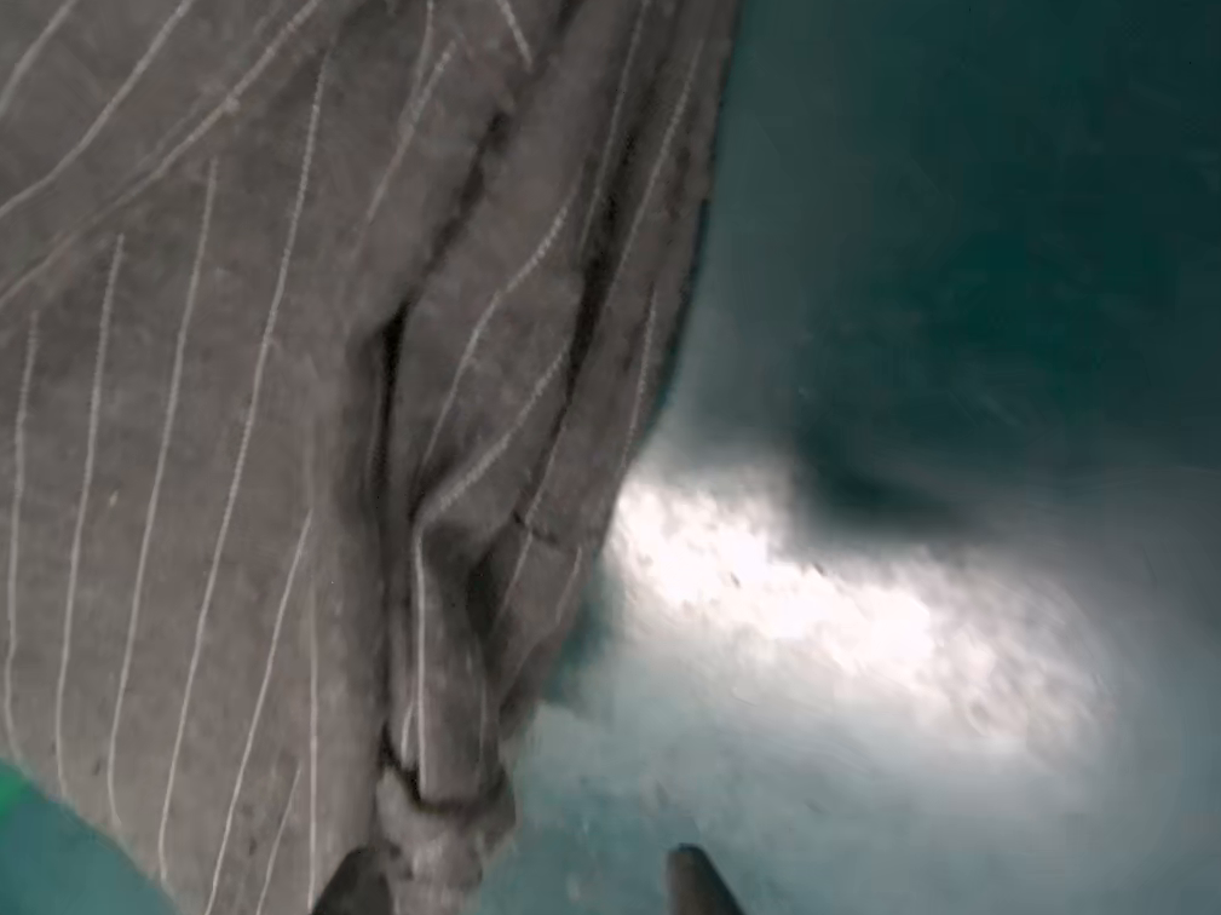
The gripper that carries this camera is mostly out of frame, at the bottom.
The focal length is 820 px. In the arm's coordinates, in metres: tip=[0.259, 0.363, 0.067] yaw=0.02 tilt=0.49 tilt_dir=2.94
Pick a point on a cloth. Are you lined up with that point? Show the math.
Cloth: at (189, 139)
Going straight down, the gripper lands at: (633, 646)
Offset right in the image: about -0.061 m
Offset up in the image: about 0.077 m
Image right, in the arm's axes = (cos(yaw), sin(yaw)) = (cos(0.02), sin(0.02)) = (1.000, 0.020)
Image up, in the arm's axes = (-sin(yaw), cos(yaw)) = (-0.020, 1.000)
Move = offset right * image right + offset up * image up = -0.061 * (1.000, 0.020) + 0.077 * (-0.020, 1.000) = (-0.063, 0.076) m
Goal = tip + move = (0.259, 0.363) + (-0.063, 0.076) = (0.196, 0.439) m
Distance to move = sqrt((-0.063)^2 + 0.076^2) = 0.099 m
Lined up (within 0.02 m)? 0.099 >= 0.02, so no
